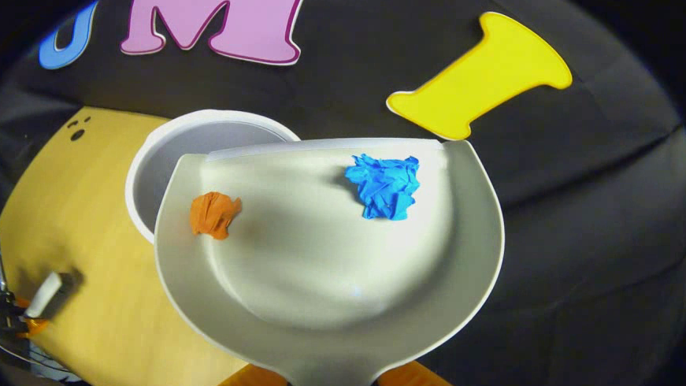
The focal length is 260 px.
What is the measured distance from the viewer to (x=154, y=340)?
0.895 ft

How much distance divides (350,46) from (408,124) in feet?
0.60

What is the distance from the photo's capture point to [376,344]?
0.352ft

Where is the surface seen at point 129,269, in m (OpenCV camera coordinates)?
(-0.403, 0.141, 0.327)

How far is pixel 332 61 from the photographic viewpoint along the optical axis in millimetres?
324

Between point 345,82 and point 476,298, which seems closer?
point 476,298

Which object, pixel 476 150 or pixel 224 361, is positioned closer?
pixel 224 361

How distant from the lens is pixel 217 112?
0.31 metres

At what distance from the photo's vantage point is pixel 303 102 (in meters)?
0.41

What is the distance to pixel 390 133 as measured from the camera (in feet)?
1.45

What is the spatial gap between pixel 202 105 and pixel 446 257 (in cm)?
51.4

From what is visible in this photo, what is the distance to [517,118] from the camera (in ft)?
1.05

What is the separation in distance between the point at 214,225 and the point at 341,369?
13.0 cm

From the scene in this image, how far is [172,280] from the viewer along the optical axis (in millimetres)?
108

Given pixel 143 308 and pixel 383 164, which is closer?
pixel 383 164

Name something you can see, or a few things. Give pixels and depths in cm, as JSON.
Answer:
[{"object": "pale plastic dustpan", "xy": [330, 290], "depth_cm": 14.6}]

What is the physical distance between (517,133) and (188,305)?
491 millimetres

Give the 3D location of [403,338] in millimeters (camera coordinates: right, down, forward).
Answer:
(33, 83, 107)
